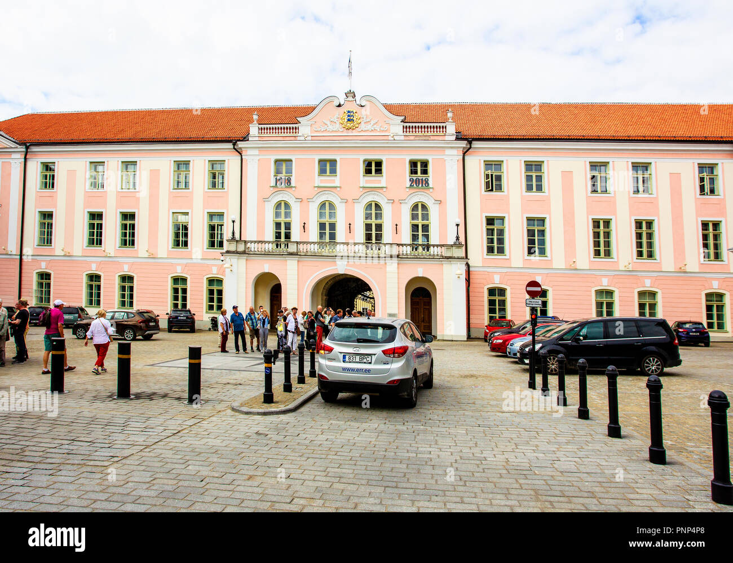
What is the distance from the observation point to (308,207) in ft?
100

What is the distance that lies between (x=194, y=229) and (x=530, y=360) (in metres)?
26.1

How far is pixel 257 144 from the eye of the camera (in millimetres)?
30656

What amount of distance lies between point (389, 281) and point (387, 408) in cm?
1876

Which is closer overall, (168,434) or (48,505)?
(48,505)

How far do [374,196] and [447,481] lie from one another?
26497mm

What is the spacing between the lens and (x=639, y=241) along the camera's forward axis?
29.9m

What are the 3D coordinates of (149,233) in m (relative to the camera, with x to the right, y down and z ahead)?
(-14.92, -3.31, 32.03)

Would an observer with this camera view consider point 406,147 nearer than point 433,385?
No

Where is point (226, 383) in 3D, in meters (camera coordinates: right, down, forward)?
(-3.30, 2.42, 11.02)

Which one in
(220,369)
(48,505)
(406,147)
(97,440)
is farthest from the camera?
(406,147)

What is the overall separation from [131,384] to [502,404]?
8.07 m

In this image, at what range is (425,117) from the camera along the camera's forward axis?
35.2m

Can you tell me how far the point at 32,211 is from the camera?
32969mm

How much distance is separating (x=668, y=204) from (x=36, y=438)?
34.2 meters

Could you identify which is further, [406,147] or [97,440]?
[406,147]

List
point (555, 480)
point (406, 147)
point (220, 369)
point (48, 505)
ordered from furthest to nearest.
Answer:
point (406, 147), point (220, 369), point (555, 480), point (48, 505)

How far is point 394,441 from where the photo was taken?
657 centimetres

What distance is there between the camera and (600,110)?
34.6 metres

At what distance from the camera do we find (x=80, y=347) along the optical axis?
1928 centimetres

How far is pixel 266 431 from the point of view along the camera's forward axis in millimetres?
6898

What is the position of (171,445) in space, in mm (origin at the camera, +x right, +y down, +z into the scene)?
(-2533, 2131, 6051)

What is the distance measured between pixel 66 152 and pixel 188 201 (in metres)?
9.69
